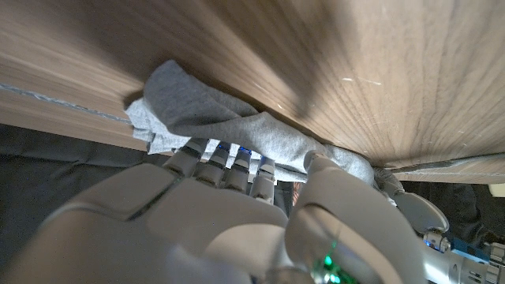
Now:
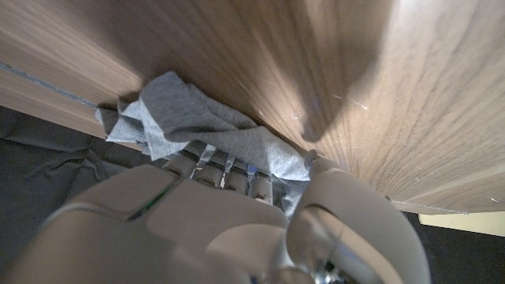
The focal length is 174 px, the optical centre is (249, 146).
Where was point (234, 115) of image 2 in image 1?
moved
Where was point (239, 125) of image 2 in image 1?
moved
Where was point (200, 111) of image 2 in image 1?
moved
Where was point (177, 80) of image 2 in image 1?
moved
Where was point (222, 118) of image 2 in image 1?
moved
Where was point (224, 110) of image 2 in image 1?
moved
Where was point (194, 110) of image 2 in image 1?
moved
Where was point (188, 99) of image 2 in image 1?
moved
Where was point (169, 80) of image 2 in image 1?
moved
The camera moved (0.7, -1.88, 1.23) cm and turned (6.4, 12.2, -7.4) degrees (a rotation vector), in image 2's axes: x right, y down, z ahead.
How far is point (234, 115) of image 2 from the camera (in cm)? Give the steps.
Same point in image 1: it moved, so can't triangulate
Depth ~ 11.1 cm
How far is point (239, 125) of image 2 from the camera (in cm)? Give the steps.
Same point in image 1: it moved, so can't triangulate
Depth ~ 11.5 cm
